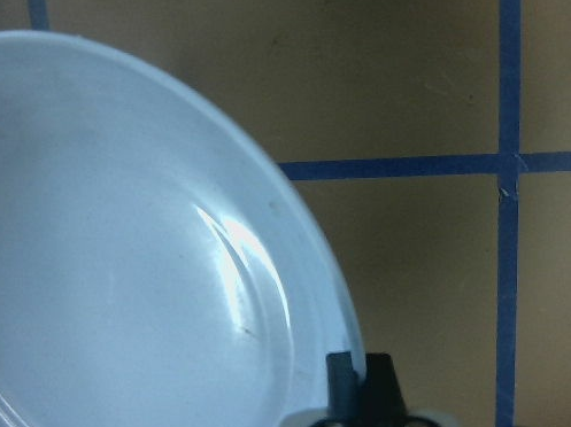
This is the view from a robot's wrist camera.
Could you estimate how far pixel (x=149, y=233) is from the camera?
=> 18.0 cm
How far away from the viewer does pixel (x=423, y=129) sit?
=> 26.3 cm
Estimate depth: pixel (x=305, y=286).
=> 17.4 cm
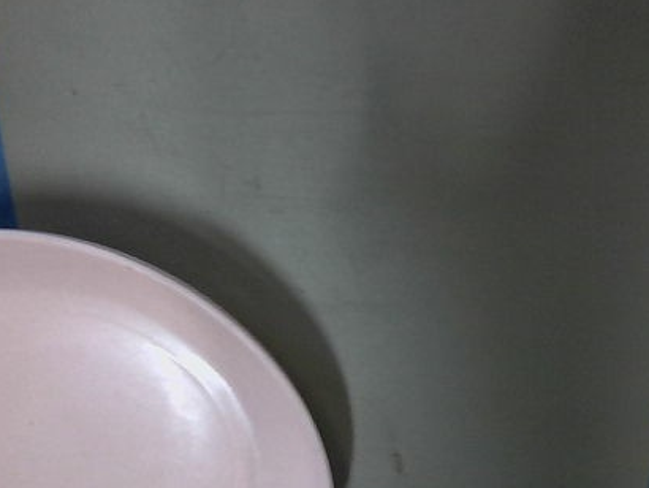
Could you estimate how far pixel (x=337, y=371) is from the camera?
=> 26.8 cm
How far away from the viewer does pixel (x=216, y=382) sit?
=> 26.8 cm
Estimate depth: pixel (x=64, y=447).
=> 28.8 cm
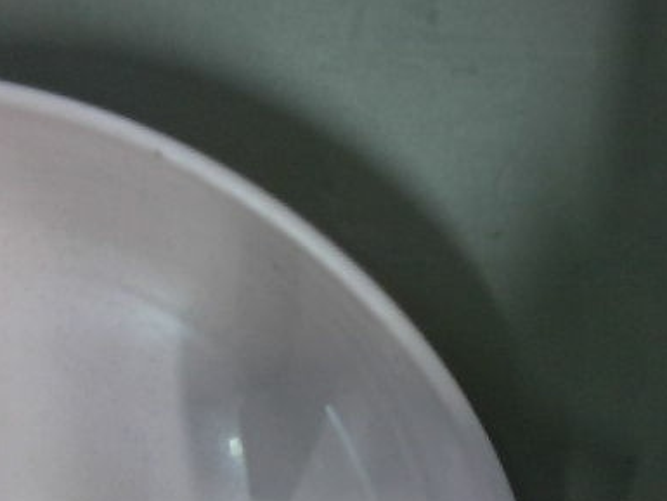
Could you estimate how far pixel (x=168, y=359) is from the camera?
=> 15.7 cm
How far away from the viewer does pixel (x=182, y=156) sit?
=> 12.2 cm
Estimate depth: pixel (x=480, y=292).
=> 14.5 cm
